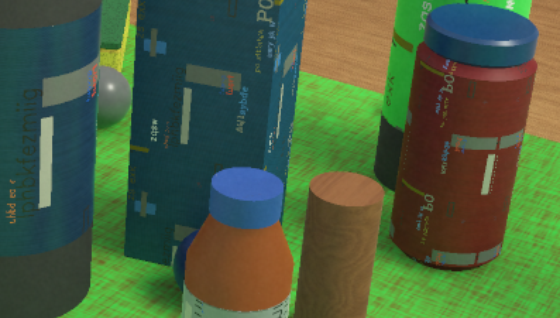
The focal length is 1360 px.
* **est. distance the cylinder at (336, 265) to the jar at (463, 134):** 116 mm.
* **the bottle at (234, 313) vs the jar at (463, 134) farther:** The jar.
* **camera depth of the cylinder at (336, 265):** 633 mm.
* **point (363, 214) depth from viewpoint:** 623 mm.
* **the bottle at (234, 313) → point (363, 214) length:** 93 mm.
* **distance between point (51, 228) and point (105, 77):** 221 mm.
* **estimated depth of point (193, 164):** 690 mm.
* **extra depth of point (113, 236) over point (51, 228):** 103 mm.
